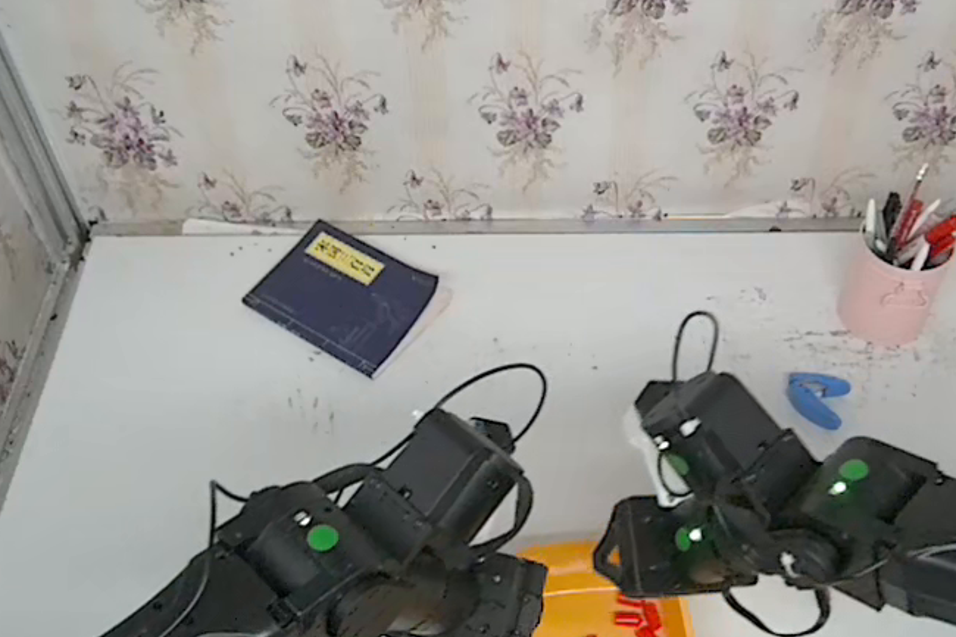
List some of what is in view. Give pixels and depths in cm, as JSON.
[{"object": "pink pen cup", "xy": [881, 306], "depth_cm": 106.7}, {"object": "red pens in cup", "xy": [909, 228], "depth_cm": 108.6}, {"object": "dark blue notebook", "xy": [366, 305], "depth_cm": 114.3}]
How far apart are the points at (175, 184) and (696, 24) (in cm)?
60.4
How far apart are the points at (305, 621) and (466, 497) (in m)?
0.12
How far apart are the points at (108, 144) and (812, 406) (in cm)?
80.0
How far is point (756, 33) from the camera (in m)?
1.10
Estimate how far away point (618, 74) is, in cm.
112.8
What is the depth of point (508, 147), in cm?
119.4
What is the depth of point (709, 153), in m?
1.21
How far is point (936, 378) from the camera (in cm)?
109.4
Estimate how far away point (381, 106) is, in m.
1.15
